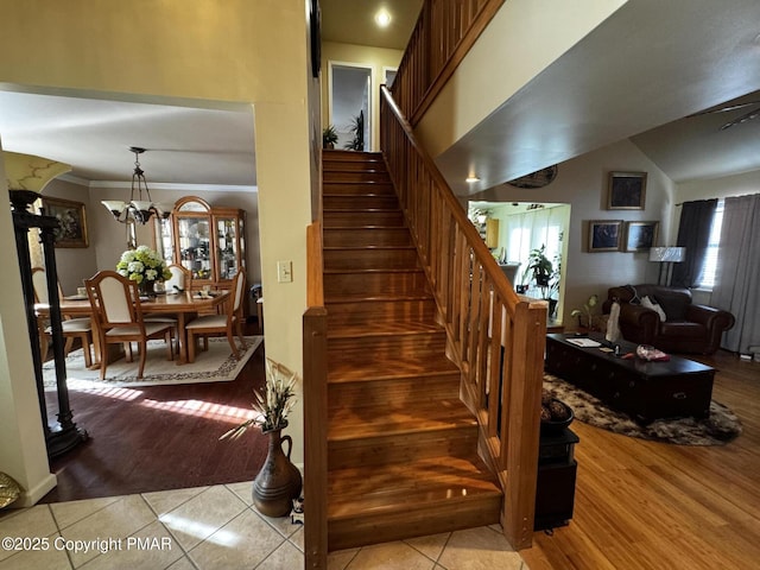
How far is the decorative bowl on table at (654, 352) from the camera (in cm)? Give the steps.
Endpoints: (636, 349), (668, 358)
Actual size ≈ 28.2 cm
Apparent size = sqrt((668 - 636)^2 + (358 - 349)^2) = 33 px
Focal length ≈ 340 px
Distance from the camera = focal length * actual size / apparent size = 340 * 28.2 / 33 = 290.5 cm
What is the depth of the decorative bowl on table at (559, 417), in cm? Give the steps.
Endpoints: (550, 395), (550, 435)
Actual size ≈ 19.5 cm
Apparent size = 435 - 395 = 40 px
Distance from the camera = focal length * actual size / apparent size = 340 * 19.5 / 40 = 165.8 cm
